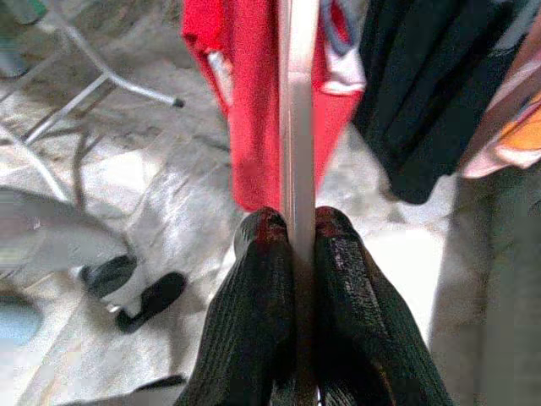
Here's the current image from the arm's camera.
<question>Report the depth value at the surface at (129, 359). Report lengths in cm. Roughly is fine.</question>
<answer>78 cm</answer>
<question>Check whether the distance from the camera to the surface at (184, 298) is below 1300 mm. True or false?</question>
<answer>true</answer>
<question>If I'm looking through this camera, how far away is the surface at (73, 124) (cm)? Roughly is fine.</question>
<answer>112 cm</answer>
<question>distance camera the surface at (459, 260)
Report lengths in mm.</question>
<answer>889 mm</answer>
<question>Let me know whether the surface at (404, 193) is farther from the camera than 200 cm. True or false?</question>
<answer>false</answer>
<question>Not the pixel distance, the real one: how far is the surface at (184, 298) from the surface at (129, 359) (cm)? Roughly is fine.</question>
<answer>18 cm</answer>
